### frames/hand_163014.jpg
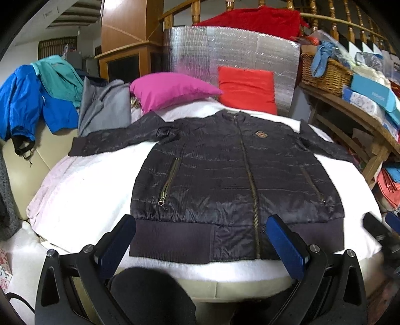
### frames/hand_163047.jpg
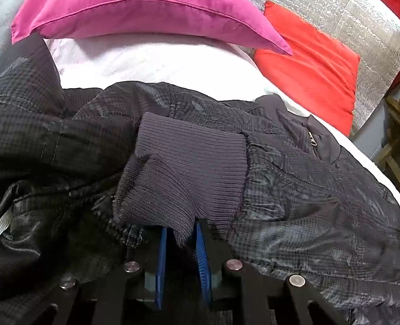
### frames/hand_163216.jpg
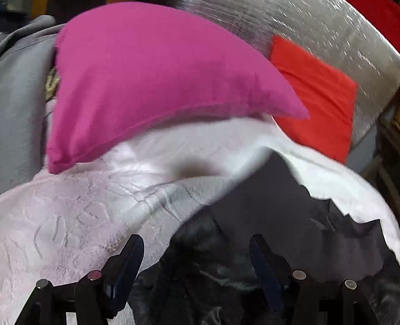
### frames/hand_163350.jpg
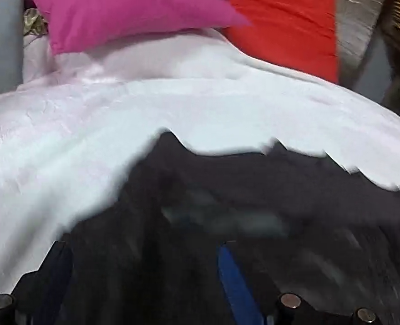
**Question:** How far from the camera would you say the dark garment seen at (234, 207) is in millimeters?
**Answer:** 264 millimetres

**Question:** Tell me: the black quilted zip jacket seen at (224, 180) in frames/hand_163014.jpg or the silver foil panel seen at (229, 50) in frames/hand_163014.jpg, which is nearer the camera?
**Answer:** the black quilted zip jacket

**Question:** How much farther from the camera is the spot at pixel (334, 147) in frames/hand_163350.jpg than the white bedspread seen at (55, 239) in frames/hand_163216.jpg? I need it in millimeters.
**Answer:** 286 millimetres

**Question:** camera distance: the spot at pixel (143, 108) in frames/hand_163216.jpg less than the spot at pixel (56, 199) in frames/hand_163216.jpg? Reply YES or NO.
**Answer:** YES

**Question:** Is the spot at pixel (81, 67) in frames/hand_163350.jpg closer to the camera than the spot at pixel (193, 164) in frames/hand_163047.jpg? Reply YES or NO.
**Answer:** NO

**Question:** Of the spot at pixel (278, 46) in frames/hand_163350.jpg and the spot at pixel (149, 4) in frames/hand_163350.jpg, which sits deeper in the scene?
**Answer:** the spot at pixel (278, 46) in frames/hand_163350.jpg

